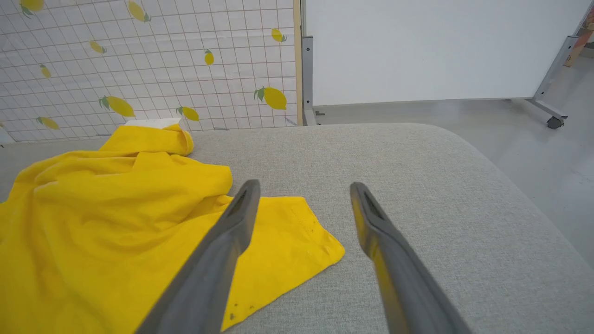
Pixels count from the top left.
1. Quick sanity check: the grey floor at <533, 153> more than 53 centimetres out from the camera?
yep
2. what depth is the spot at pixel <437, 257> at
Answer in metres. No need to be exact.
That's 0.23 metres.
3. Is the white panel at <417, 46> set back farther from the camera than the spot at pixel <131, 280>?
yep
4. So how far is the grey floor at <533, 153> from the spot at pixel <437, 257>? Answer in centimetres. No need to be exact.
Around 100 centimetres.
